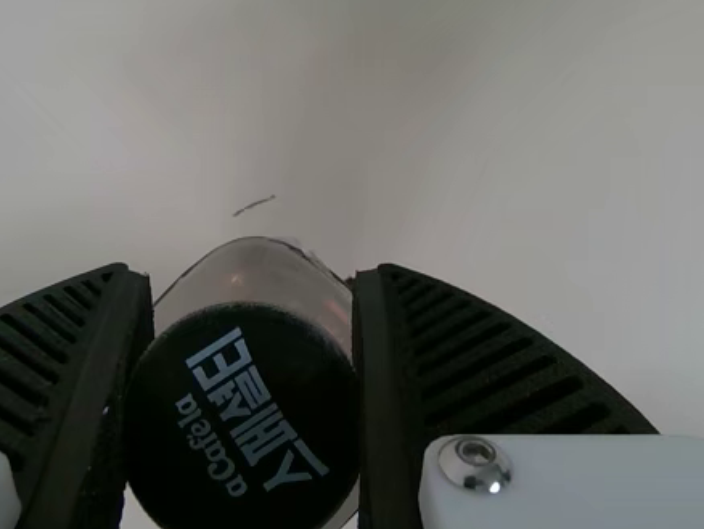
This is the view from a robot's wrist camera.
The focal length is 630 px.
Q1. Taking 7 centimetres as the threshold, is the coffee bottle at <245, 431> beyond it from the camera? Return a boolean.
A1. True

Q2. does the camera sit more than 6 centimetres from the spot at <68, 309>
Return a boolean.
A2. True

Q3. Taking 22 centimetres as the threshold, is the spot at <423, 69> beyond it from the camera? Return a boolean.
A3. True

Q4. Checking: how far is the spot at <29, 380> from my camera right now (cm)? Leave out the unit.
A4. 8.7

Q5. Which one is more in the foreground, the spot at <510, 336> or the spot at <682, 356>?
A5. spot at <510, 336>

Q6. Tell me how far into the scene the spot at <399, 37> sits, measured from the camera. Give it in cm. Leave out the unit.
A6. 33.6

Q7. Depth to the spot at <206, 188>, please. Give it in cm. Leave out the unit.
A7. 31.1

